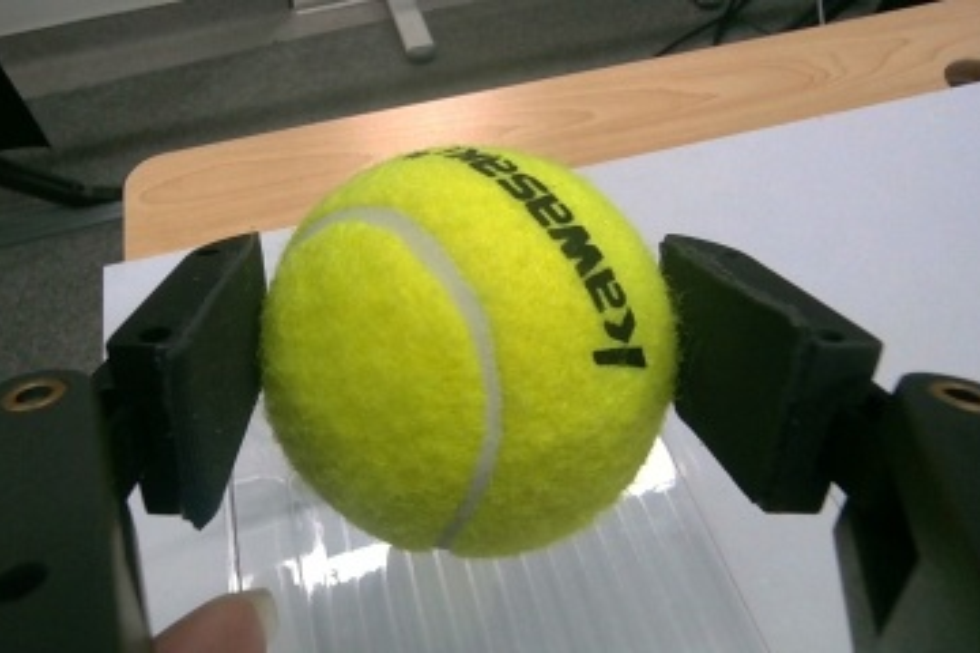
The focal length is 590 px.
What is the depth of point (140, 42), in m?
1.508
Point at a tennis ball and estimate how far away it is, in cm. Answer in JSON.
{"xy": [466, 319], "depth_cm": 6.3}
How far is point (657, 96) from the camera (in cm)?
38.5
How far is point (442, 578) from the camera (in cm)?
21.0
